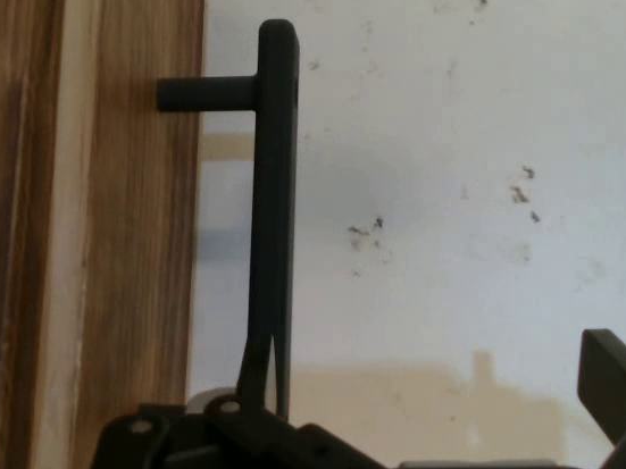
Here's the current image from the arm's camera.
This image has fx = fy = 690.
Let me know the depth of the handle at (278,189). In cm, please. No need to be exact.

Depth: 26 centimetres.

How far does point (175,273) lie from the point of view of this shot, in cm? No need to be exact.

The depth is 30 centimetres.

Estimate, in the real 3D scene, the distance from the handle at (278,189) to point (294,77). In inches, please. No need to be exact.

Around 2 inches, point to point.

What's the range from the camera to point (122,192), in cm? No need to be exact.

It's about 24 centimetres away.

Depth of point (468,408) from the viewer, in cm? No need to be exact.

Maybe 30 centimetres.

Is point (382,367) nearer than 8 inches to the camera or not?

No

